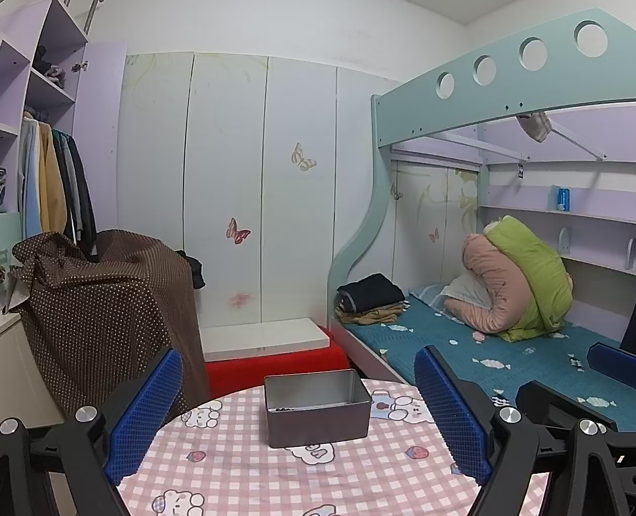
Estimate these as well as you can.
Need depth of the grey tin box at [317, 410] from the camera. [metres] Answer: 0.4
Need depth of point [483, 329] from the camera. [metres] Answer: 1.4
Need depth of point [112, 220] from the camera. [metres] Answer: 1.3
